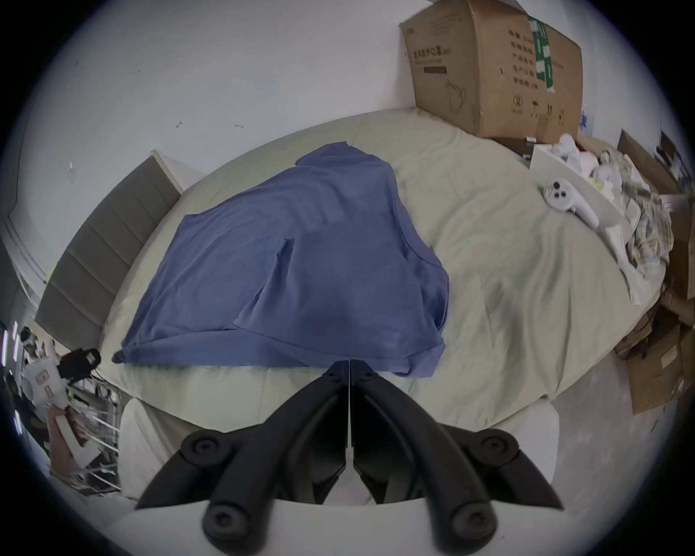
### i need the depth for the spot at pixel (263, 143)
0.905 meters

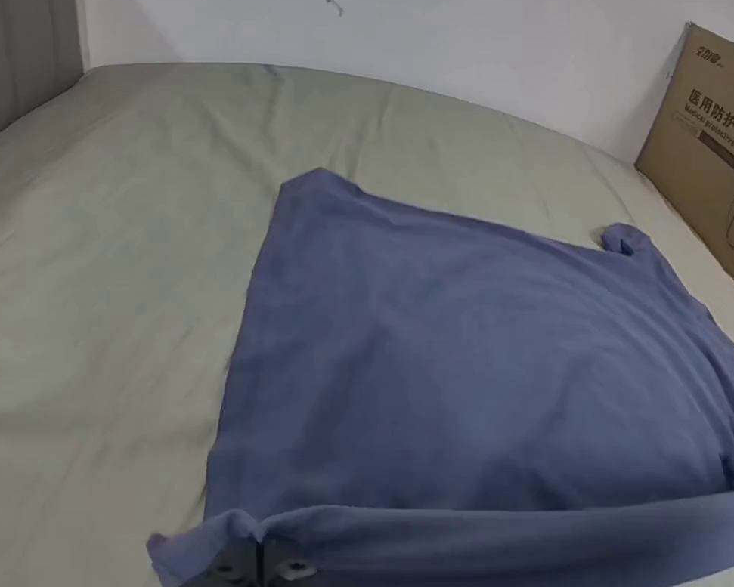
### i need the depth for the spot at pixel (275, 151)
0.523 meters

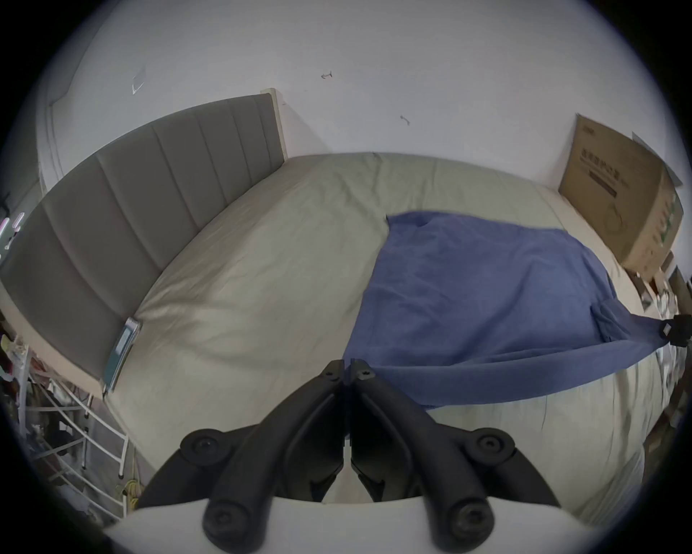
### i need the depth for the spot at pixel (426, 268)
0.305 meters

